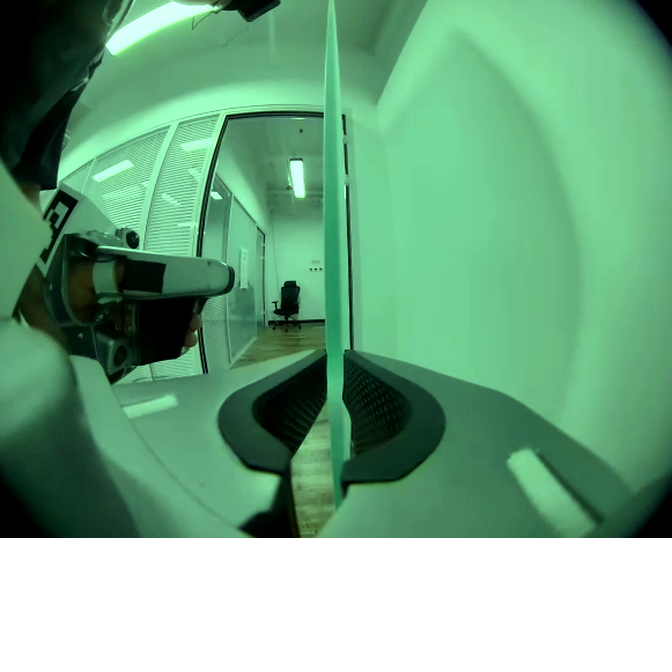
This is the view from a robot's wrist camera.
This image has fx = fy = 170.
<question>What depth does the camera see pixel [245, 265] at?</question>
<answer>252.6 centimeters</answer>
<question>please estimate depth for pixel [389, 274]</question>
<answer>89.5 centimeters</answer>
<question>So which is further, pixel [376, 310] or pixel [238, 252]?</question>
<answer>pixel [238, 252]</answer>
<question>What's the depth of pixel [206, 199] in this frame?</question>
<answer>81.5 centimeters</answer>
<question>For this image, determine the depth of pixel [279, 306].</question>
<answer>380.7 centimeters</answer>
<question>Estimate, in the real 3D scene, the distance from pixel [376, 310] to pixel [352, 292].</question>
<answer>16.1 centimeters</answer>
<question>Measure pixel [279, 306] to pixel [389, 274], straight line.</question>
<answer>339.9 centimeters</answer>
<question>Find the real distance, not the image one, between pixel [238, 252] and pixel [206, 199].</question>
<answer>159.8 centimeters</answer>
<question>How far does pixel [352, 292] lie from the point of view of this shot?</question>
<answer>86.9 centimeters</answer>
